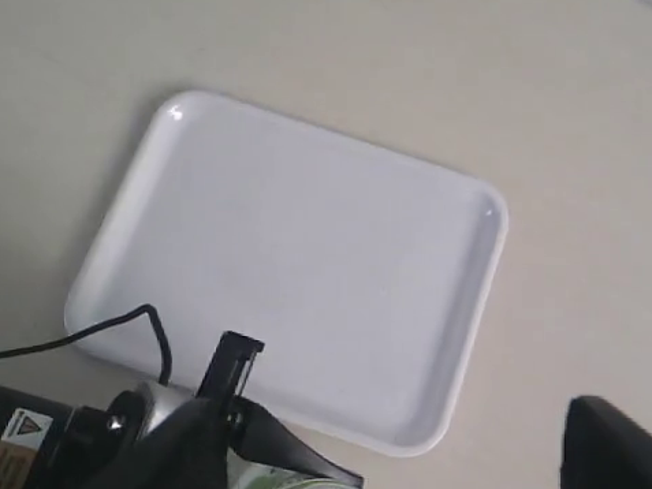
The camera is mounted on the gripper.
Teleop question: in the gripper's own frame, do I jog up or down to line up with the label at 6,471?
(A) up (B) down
B
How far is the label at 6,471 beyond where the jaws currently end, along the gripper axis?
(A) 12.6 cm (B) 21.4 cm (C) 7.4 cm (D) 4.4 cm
A
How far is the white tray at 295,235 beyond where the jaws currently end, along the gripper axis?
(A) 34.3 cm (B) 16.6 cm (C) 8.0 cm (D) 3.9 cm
A
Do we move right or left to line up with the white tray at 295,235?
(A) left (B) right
A
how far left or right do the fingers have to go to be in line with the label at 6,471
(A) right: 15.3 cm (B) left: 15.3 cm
B
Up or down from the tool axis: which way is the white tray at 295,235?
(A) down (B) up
A
